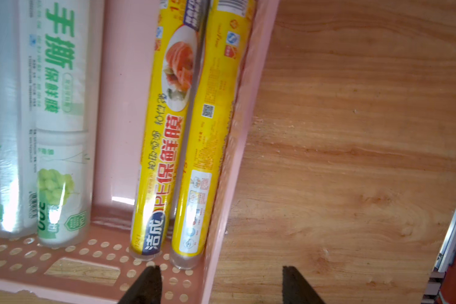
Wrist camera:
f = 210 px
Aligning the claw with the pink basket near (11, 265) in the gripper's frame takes 21 cm left and 8 cm down.
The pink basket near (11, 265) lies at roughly 20 cm from the camera.
